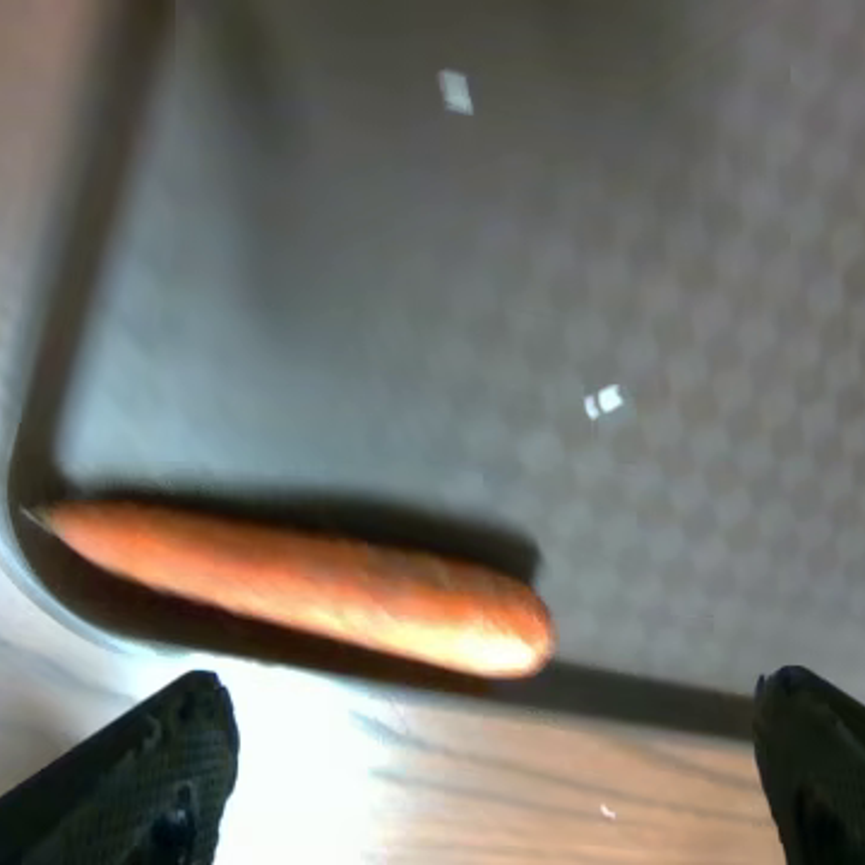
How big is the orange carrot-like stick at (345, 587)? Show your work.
Actual span ≈ 13.4 cm
Opposite edges: (45, 512), (551, 639)
Apparent span = √((551 - 45)² + (639 - 512)²) = 522 px
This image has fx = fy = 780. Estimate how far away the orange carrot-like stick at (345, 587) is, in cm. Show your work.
Distance = focal length · actual span / apparent span = 780 · 13.4 / 522 = 20.0 cm
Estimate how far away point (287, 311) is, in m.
0.195
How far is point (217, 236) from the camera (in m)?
0.186
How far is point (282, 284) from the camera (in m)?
0.193
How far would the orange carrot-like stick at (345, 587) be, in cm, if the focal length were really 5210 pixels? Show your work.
Distance = focal length · actual span / apparent span = 5210 · 13.4 / 522 = 133.7 cm
